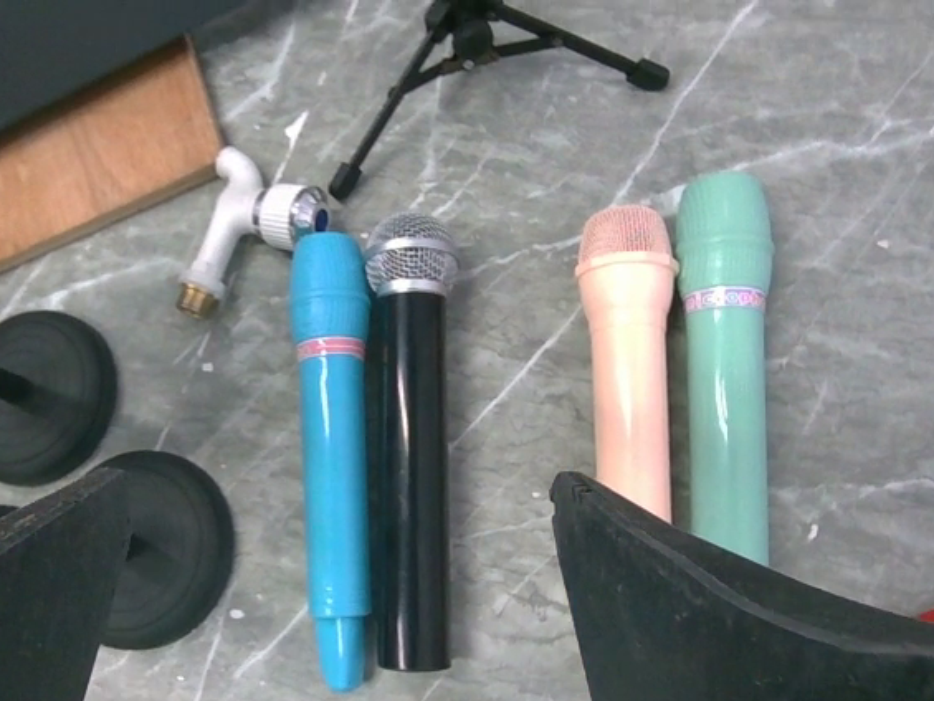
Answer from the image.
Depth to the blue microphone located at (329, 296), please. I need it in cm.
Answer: 37.6 centimeters.
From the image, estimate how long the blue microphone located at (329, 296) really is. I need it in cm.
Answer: 23.2 centimeters.
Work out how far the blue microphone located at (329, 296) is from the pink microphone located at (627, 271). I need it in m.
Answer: 0.148 meters.
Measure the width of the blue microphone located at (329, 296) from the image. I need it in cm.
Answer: 3.2 centimeters.
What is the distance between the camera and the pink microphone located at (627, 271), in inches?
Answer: 13.5 inches.
